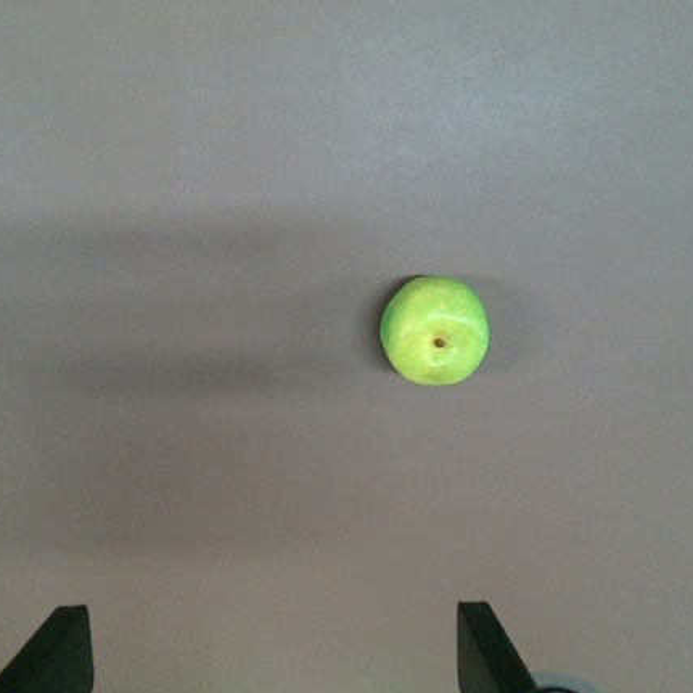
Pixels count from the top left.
Compute the lateral displacement of the apple from the center of the fingertips.
1: left 10 centimetres
2: right 10 centimetres
-> 2
up or down in the picture so the gripper points at the apple
1: up
2: down
-> 1
Tool tip moves 12 centimetres along its heading. Still short of the apple afterwards?
1: No
2: Yes
-> 2
